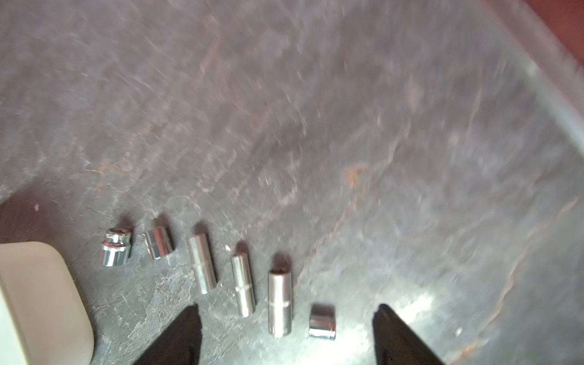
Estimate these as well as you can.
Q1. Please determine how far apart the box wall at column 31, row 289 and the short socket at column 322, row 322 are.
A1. 255 mm.

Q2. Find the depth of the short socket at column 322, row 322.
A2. 204 mm.

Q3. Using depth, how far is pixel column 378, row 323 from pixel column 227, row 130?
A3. 192 mm.

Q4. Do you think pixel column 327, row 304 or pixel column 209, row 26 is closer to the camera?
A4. Pixel column 327, row 304.

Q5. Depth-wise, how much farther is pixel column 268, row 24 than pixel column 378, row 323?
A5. 135 mm.

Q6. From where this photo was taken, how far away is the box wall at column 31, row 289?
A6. 199 mm.

